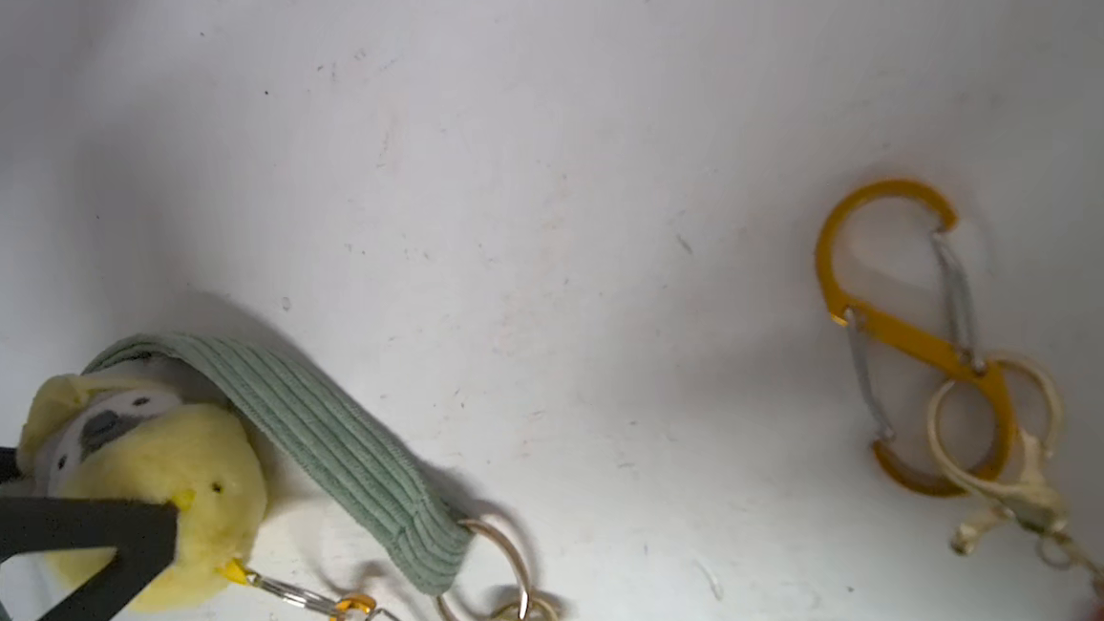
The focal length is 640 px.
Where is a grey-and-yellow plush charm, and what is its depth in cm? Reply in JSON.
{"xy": [116, 438], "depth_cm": 16.8}
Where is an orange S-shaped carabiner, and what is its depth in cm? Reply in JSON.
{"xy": [956, 358], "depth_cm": 11.1}
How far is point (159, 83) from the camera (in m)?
0.207
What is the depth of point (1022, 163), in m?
0.105
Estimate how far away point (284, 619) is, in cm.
20.8
